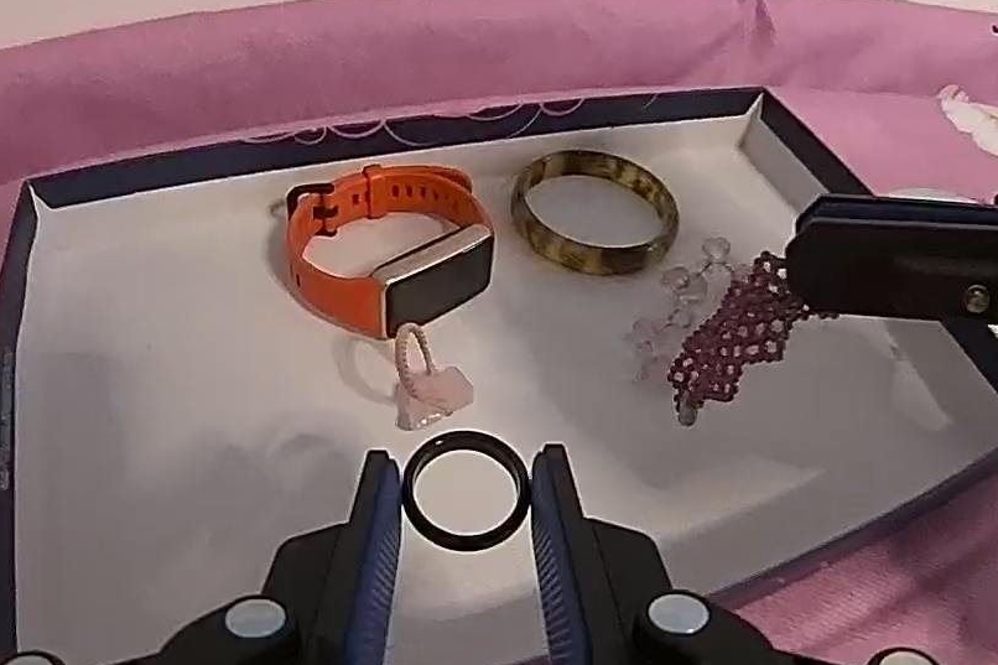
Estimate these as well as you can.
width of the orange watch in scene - 0.07 meters.
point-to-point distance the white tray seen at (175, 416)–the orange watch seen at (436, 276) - 0.09 meters.
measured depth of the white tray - 0.20 meters.
